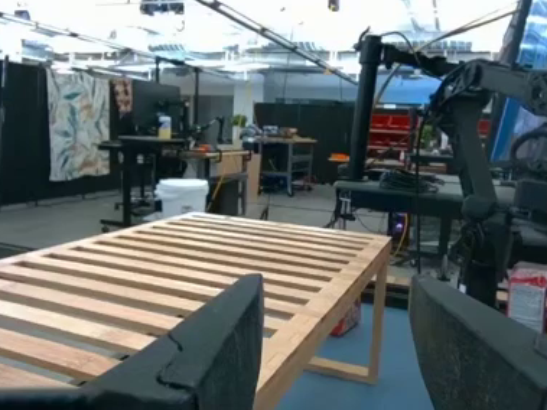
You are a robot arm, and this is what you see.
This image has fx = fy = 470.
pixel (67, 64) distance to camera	495.0 cm
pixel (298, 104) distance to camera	482.6 cm
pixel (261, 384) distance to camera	19.5 cm
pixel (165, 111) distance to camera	413.0 cm
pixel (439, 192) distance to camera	111.4 cm
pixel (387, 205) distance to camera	117.0 cm
